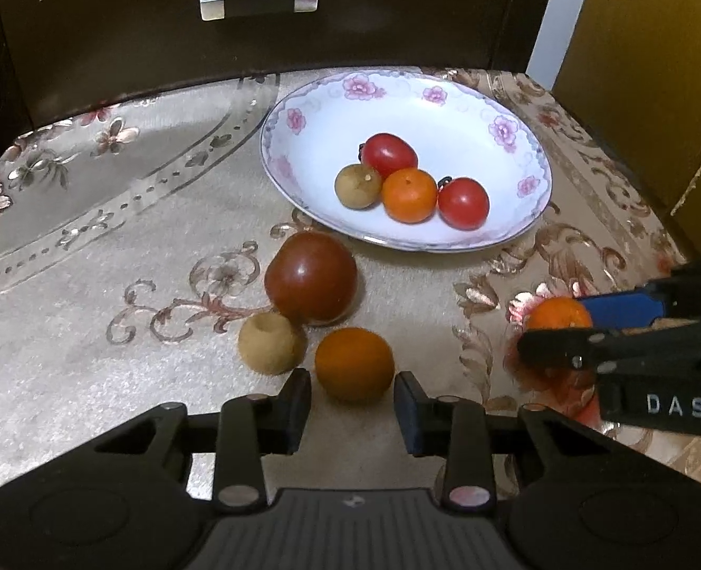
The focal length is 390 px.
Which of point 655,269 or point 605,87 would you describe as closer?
point 655,269

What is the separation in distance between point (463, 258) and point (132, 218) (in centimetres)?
19.9

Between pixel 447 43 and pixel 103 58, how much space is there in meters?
0.300

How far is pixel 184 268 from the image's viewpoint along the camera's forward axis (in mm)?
195

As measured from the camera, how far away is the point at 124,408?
149mm

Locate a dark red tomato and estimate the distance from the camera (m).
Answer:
(311, 276), 0.159 m

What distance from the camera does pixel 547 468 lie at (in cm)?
6.3

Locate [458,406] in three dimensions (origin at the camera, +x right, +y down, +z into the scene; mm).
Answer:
(28, 31, 96)

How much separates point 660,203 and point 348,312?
28.36 inches

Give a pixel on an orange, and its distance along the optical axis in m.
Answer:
[354,363], 0.149 m

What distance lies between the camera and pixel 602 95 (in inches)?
25.38

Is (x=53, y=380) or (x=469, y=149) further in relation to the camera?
(x=469, y=149)

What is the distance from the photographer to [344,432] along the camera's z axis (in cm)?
15.6

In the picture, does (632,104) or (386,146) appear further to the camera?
(632,104)

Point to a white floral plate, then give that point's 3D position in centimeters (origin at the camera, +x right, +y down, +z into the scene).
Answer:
[524,133], at (11.9, -10.4, 23.5)

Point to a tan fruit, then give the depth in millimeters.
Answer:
(271, 344), 154 millimeters

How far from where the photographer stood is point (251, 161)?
9.74 inches

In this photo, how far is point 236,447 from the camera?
75 mm

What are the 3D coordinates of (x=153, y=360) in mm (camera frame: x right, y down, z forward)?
(-92, 35, 164)

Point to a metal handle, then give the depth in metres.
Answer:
(259, 2), 0.228 metres

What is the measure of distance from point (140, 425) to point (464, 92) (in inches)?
11.37

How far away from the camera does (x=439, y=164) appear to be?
9.72 inches
